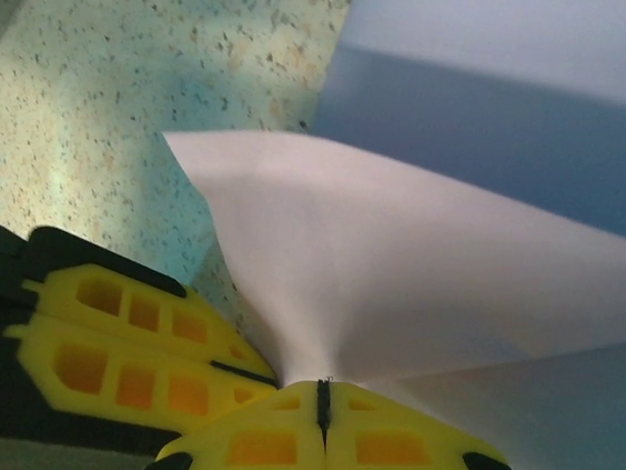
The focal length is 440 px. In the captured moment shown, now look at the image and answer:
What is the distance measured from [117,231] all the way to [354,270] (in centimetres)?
11.2

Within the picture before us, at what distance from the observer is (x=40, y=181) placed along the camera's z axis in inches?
8.24

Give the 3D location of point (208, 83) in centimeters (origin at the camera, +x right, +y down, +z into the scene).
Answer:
(-3.1, -4.4, 12.8)

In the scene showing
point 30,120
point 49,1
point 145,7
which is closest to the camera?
point 145,7

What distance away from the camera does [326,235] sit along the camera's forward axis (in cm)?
10.0

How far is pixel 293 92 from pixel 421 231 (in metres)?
0.049

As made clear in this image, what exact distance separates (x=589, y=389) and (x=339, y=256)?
54 mm

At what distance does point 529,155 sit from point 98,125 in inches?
6.14

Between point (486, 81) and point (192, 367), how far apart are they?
3.39 inches

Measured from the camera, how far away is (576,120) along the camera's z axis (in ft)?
0.235

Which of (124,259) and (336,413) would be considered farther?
(124,259)

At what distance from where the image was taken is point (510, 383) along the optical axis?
0.267 ft

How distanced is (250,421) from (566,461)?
58 millimetres

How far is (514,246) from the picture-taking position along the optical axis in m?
0.077

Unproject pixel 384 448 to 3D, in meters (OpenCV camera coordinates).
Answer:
(0.012, 0.035, 0.070)

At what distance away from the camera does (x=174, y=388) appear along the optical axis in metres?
0.094

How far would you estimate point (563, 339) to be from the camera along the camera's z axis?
0.074 meters

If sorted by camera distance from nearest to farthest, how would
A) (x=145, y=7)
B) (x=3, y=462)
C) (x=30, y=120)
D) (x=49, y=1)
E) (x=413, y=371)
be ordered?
(x=3, y=462) < (x=413, y=371) < (x=145, y=7) < (x=49, y=1) < (x=30, y=120)

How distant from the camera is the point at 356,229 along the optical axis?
0.096m

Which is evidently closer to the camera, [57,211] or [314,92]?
[314,92]

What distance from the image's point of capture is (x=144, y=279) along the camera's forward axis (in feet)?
0.367

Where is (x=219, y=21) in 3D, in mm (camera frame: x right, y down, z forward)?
(-26, -60, 123)

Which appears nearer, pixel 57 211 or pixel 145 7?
pixel 145 7
